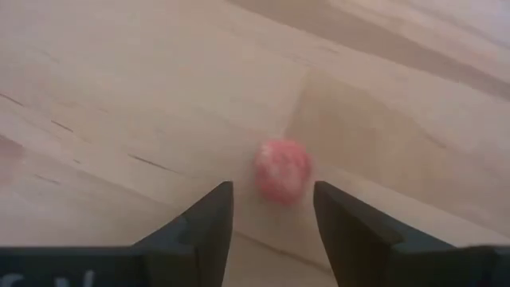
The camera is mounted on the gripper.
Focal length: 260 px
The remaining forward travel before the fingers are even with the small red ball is 0.6 inches.
